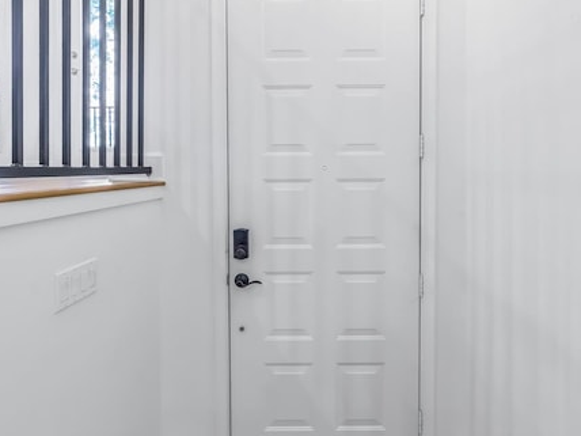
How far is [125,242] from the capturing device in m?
2.20

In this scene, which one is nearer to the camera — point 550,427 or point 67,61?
point 550,427

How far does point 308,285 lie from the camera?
8.58 feet

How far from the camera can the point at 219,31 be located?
8.51 ft

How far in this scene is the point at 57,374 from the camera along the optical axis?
5.27 feet

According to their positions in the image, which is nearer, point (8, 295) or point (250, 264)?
point (8, 295)

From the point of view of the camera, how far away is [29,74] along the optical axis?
1805mm

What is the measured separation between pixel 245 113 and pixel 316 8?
55 centimetres

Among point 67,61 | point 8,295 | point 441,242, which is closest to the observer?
point 8,295

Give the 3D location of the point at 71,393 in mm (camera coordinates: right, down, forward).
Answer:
(-620, 499, 1703)

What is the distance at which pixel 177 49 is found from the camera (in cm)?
262

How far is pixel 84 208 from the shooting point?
69.8 inches

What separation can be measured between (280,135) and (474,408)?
4.76ft

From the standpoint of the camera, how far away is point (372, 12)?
256cm

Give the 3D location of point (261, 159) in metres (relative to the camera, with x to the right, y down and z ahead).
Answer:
(-0.13, -0.26, 2.61)

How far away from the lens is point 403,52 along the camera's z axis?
2.55m

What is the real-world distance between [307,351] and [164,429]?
74 cm

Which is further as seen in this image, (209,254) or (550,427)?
(209,254)

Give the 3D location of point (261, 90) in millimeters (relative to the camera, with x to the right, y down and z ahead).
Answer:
(-125, -560, 2605)

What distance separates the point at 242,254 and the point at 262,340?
1.31 ft

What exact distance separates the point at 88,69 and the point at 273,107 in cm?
81

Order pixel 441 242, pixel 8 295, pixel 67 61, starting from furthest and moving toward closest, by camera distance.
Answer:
pixel 441 242 > pixel 67 61 > pixel 8 295

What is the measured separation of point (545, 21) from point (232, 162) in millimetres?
1433
